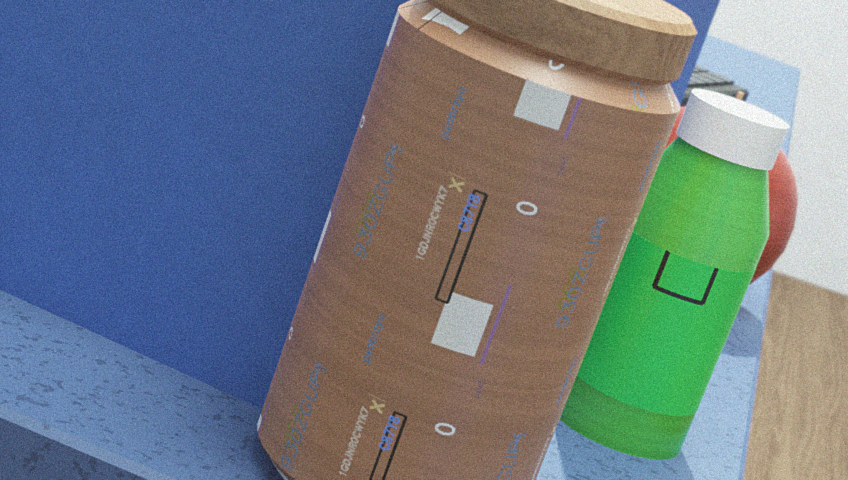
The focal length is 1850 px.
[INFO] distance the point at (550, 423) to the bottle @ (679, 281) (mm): 103
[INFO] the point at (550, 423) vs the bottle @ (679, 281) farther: bottle @ (679, 281)
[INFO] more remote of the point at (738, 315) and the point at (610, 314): point at (738, 315)
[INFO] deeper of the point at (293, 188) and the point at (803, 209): point at (803, 209)
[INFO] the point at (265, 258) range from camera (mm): 482
